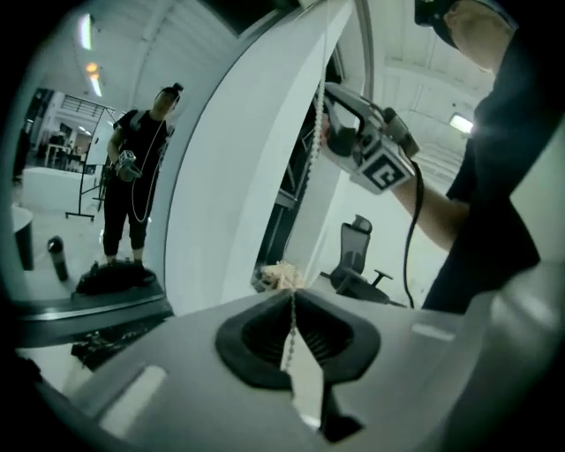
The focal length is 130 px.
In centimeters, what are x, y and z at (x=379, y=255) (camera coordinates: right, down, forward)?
(150.4, 51.6, 186.2)

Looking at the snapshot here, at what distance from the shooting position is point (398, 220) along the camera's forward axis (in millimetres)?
1747

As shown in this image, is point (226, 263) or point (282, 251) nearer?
point (226, 263)

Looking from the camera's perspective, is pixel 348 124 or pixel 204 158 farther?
pixel 348 124

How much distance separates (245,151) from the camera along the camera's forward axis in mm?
227

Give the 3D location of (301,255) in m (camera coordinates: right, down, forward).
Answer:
(0.117, 0.241, 0.982)

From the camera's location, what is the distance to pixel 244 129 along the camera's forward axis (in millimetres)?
233

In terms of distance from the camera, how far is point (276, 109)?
0.205m

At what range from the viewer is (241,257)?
0.262 m

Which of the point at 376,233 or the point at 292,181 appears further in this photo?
the point at 376,233

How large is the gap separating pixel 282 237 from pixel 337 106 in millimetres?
1227

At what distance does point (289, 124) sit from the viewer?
9.34 inches

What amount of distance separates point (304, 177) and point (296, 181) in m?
0.068

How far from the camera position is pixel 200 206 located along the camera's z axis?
27.6cm

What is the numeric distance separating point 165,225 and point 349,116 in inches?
54.26

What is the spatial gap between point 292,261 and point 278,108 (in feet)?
3.145

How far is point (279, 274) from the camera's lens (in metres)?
0.815
